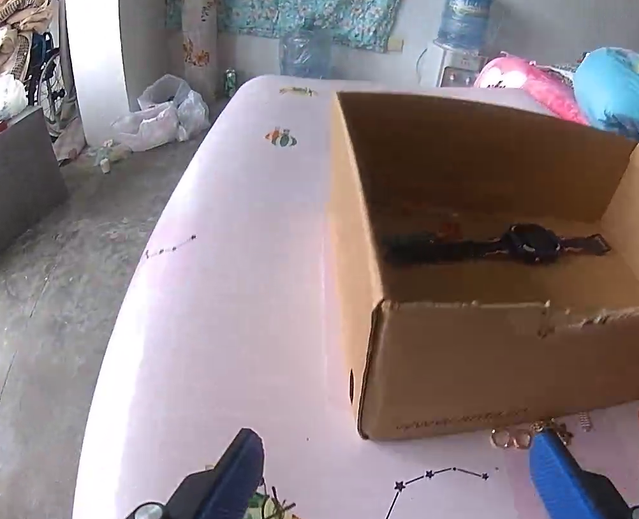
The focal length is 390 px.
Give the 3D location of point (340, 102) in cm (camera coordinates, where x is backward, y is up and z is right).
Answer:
(-27.4, 11.7, 1.1)

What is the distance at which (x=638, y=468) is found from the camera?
0.158 meters

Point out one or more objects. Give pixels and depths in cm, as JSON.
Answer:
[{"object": "black watch", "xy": [526, 246], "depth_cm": 29.3}, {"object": "pale pink table", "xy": [239, 315], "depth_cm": 25.5}, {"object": "open cardboard box", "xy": [551, 366], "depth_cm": 15.0}]

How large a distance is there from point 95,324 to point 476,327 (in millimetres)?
949

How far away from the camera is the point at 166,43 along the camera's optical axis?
170.7cm

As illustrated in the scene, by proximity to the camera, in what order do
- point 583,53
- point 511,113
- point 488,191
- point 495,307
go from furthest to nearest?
point 583,53
point 488,191
point 511,113
point 495,307

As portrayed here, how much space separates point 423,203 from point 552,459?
11.18 inches

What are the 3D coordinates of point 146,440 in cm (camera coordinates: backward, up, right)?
(-18.8, -9.4, -10.2)

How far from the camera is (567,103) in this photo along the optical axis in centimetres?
60.5

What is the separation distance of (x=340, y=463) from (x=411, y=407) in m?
0.051

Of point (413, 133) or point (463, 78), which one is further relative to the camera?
point (463, 78)

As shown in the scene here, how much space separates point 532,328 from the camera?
0.433ft

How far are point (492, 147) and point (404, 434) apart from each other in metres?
0.242

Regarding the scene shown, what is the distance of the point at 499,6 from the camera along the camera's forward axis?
1.631 metres

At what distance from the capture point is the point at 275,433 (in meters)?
0.193

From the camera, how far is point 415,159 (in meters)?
0.312

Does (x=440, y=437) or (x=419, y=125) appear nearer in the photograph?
(x=440, y=437)

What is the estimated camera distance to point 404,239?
30.5cm
